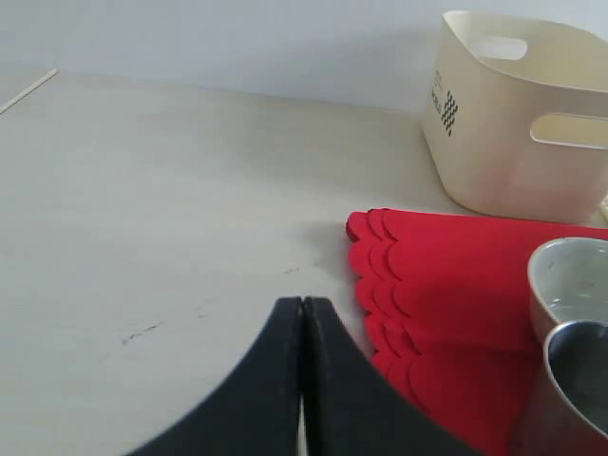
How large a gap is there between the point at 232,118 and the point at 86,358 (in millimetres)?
369

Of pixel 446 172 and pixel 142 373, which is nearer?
pixel 142 373

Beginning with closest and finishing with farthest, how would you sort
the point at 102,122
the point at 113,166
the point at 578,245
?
the point at 578,245, the point at 113,166, the point at 102,122

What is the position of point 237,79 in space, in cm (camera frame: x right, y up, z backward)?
(-9.2, 18.0, -65.9)

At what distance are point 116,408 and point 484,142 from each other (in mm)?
360

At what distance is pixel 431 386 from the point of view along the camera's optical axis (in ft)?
0.958

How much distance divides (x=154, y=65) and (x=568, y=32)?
53.3cm

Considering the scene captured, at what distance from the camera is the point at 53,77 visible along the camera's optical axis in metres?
0.649

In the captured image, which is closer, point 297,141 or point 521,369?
point 521,369

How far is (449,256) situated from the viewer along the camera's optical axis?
0.384 metres

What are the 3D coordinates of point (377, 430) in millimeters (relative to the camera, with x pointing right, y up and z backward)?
(10, -30, -64)

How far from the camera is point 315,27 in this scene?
0.612m

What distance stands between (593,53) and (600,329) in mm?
410

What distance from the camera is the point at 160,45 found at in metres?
0.639

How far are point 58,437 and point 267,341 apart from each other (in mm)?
233

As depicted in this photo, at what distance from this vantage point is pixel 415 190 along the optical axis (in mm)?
498

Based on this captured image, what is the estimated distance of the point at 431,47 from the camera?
0.617 metres

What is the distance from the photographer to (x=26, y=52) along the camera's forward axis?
0.658 metres

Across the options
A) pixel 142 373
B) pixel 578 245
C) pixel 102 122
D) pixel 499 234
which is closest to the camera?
pixel 142 373

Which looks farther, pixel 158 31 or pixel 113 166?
pixel 158 31

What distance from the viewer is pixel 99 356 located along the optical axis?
0.302 m

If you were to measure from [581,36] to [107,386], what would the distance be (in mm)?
603

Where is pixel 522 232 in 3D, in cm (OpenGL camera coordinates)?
(19.5, -2.2, -41.9)
